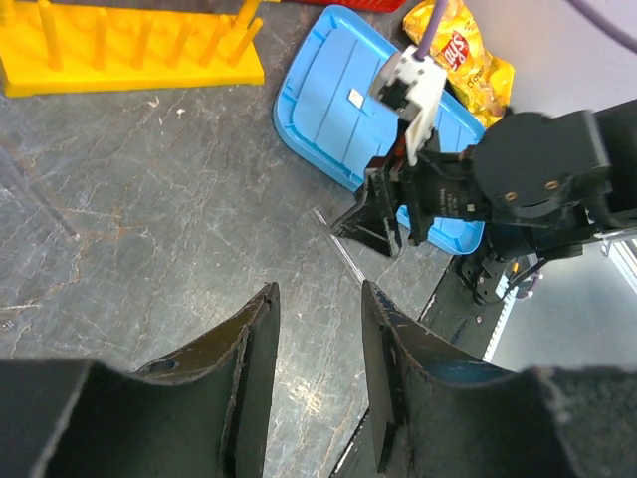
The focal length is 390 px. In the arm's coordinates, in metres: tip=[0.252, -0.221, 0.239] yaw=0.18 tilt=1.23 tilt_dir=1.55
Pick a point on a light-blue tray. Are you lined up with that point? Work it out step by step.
Light-blue tray: pixel (321, 123)
Where the gripper would land if lowered vertically: (194, 332)
Gap right in the picture ≈ 0.121 m
Gap up in the picture ≈ 0.243 m
Picture right, in the arm's axes = (cos(yaw), sin(yaw)) = (cos(0.18), sin(0.18)) = (0.984, 0.179)
Picture up, in the arm's axes = (-sin(yaw), cos(yaw)) = (-0.179, 0.984)
Move = gap right * picture right + gap up * picture up = 0.121 * (0.984, 0.179) + 0.243 * (-0.179, 0.984) = (0.076, 0.261) m
Goal = tip + move = (0.252, -0.221) + (0.076, 0.261) = (0.328, 0.040) m
Length of the move = sqrt(0.076^2 + 0.261^2) = 0.272 m
Lined up (within 0.02 m)? 0.272 >= 0.02, so no
